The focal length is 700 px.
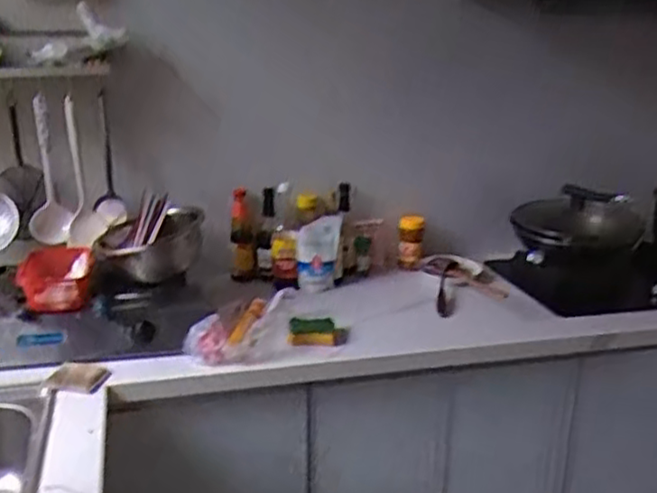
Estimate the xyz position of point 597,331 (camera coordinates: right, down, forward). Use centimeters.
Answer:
(65.0, 20.6, 172.2)

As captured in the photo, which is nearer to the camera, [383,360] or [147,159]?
[383,360]

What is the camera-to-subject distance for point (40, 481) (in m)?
1.115

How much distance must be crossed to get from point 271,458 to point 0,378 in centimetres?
63.1

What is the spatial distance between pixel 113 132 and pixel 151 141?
0.319 ft

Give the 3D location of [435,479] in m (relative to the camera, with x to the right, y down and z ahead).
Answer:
(0.280, 0.612, 1.851)

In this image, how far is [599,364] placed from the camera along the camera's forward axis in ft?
5.805

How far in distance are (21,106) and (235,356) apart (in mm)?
813

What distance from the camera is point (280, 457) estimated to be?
65.22 inches

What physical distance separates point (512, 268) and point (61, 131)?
126.4 centimetres

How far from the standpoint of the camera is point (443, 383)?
166.3cm

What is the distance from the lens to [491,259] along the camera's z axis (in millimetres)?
2152

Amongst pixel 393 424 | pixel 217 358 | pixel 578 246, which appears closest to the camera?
pixel 217 358

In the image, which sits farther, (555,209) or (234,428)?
(555,209)

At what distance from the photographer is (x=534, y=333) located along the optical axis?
1706 millimetres

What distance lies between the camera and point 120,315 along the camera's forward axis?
1.497m

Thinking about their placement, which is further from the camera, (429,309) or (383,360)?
(429,309)

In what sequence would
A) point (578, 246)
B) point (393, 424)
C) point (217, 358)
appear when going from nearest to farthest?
1. point (217, 358)
2. point (393, 424)
3. point (578, 246)

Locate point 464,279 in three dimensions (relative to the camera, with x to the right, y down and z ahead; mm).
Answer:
(370, 90, 1930)

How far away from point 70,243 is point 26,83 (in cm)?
39.3

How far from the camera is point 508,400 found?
1755mm

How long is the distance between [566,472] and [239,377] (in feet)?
3.340

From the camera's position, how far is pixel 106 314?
1496mm
